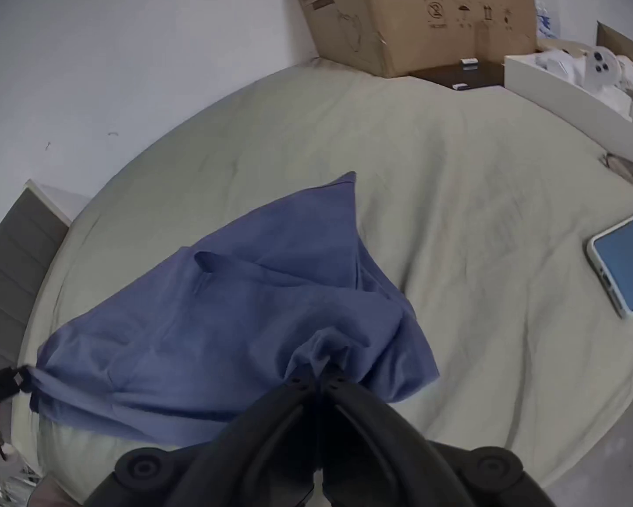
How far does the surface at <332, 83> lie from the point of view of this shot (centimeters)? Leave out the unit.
48.7

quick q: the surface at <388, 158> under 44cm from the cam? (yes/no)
Yes.

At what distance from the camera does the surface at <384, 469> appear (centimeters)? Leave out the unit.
4.6

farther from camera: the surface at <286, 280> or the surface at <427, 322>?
surface at <286, 280>

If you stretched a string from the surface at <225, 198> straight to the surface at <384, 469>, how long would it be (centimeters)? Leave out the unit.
31.9

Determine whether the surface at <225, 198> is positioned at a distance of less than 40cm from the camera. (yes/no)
Yes.

